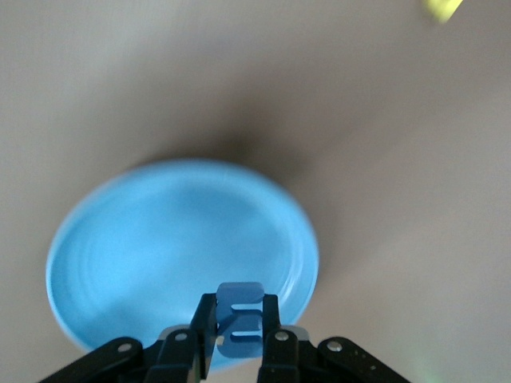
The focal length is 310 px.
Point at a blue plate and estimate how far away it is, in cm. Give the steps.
Location: (174, 229)
Opposite edges: (46, 271), (312, 229)
Size in the image = √((312 - 46)² + (271 - 229)²) = 269 px
Actual size ≈ 18.5 cm
Distance from the camera = focal length × actual size / size in the image = 310 × 18.5 / 269 = 21.3 cm
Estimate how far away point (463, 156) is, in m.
0.262
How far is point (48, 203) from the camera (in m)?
0.209
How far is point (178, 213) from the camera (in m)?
0.224
